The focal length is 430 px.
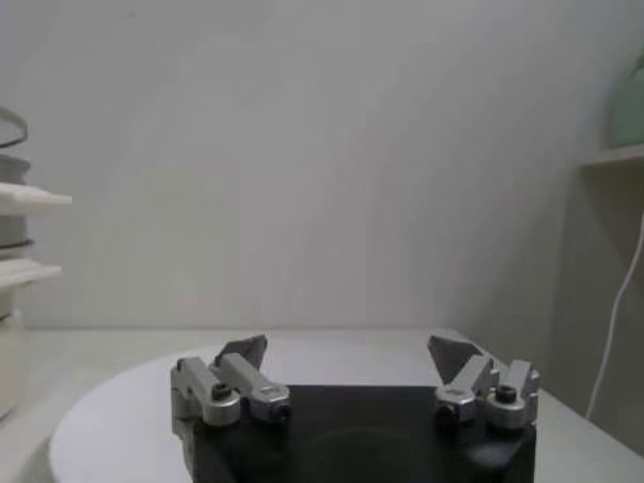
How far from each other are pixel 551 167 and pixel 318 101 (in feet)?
1.302

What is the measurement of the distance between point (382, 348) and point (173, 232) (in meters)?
0.350

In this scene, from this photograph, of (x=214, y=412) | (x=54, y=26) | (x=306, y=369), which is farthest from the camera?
(x=54, y=26)

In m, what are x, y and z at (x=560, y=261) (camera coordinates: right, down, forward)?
(0.402, 0.034, 0.714)

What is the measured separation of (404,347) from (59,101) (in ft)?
1.983

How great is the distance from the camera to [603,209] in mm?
713

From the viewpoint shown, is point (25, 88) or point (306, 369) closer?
point (306, 369)

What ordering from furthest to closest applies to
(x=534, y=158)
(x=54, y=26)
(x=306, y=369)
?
(x=534, y=158) → (x=54, y=26) → (x=306, y=369)

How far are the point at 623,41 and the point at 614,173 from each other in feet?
0.706

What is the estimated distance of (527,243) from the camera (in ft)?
2.314

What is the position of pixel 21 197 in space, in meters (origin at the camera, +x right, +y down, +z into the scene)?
(-0.215, -0.031, 0.308)

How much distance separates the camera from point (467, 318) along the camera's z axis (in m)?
0.705

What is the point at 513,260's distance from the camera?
70.5 cm

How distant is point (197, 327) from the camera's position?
65.7cm

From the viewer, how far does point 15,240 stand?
34.9 centimetres

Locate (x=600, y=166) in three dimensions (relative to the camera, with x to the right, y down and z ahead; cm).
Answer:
(44.6, -12.1, 67.7)

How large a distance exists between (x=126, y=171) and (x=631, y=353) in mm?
888

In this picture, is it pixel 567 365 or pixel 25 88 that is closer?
pixel 25 88

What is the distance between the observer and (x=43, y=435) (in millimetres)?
341

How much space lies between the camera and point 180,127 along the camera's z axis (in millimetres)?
640

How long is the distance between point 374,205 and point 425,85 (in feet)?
0.664

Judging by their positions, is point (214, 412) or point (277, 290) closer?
point (214, 412)

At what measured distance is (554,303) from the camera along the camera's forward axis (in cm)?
71.8
